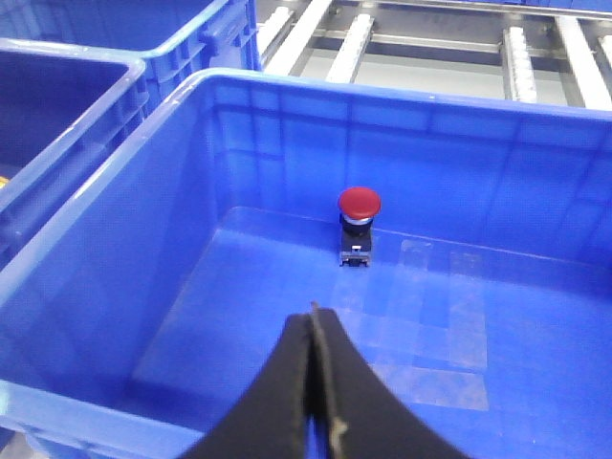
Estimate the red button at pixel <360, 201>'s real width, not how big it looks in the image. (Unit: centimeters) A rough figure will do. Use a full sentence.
The true width of the red button at pixel <360, 201> is 4 cm.
